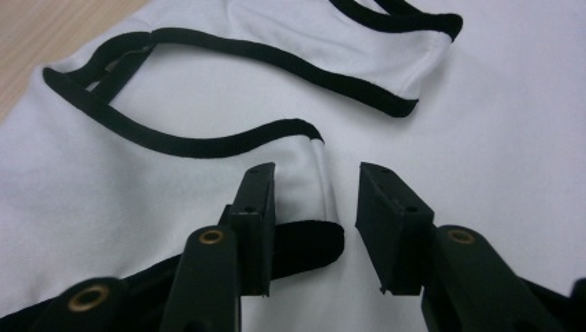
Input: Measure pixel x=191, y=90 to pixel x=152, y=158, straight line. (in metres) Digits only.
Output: 0.040
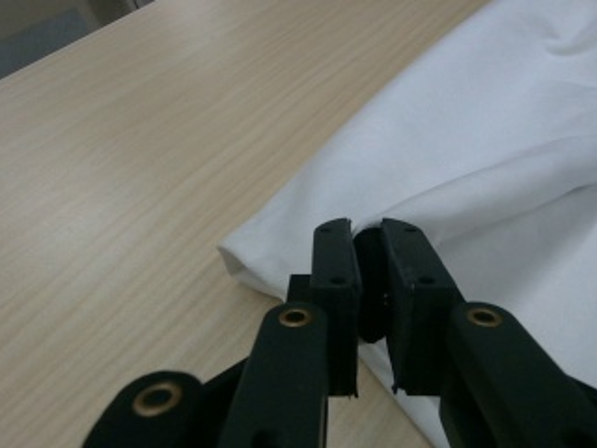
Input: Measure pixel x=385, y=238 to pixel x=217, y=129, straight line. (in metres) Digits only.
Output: 0.193
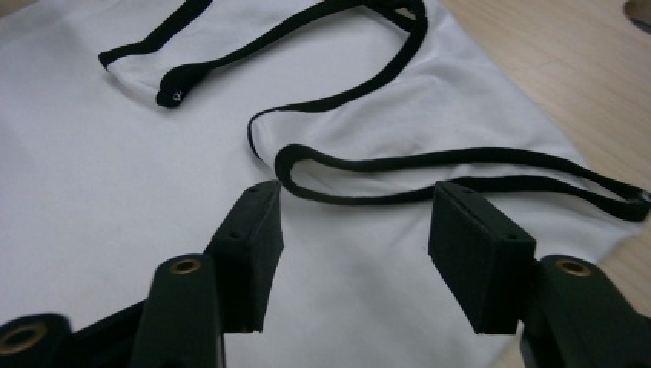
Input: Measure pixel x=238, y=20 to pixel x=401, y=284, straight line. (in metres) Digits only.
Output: 0.193
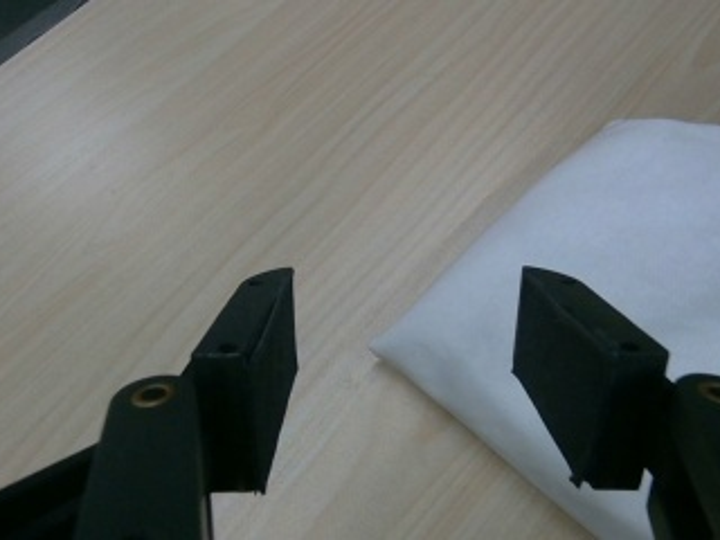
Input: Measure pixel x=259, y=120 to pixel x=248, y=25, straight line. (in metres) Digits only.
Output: 0.080
